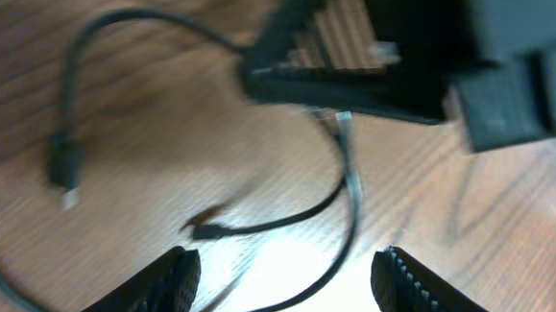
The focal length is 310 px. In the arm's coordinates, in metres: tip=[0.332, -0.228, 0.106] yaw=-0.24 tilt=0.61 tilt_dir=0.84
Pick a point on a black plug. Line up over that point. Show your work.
Black plug: at (66, 154)
Going straight down, the gripper lands at: (230, 218)
Offset right in the image ≈ -0.095 m
Offset up in the image ≈ 0.039 m
Image right, in the arm's axes = (cos(yaw), sin(yaw)) = (cos(-0.24), sin(-0.24)) = (0.971, -0.238)
Image up, in the arm's axes = (-sin(yaw), cos(yaw)) = (0.238, 0.971)
Move = offset right × image right + offset up × image up = -0.095 × (0.971, -0.238) + 0.039 × (0.238, 0.971) = (-0.083, 0.060) m
New position = tip + move = (0.332, -0.228) + (-0.083, 0.060) = (0.249, -0.168) m
Distance to move = √((-0.083)² + 0.060²) = 0.102 m
Lined up already (within 0.02 m)? 0.102 ≥ 0.02, so no
